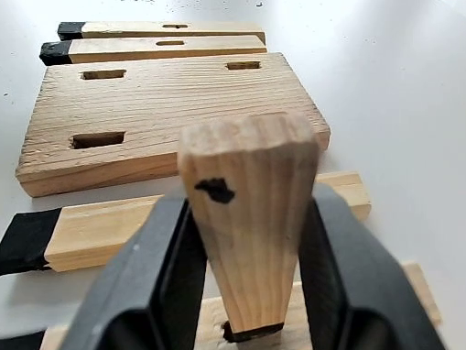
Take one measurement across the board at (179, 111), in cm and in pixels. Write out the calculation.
Physical size ≈ 22.6 cm
Endpoints: (26, 134), (306, 93)
Apparent size = sqrt((306 - 26)^2 + (134 - 93)^2) = 283 px
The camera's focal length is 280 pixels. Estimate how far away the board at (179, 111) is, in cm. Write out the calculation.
Depth = focal length * physical size / apparent size = 280 * 22.6 / 283 = 22.4 cm
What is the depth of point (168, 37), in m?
0.325
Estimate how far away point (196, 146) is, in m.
0.062
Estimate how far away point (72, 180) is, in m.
0.190
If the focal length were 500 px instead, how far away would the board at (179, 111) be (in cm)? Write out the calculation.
Depth = focal length * physical size / apparent size = 500 * 22.6 / 283 = 39.9 cm
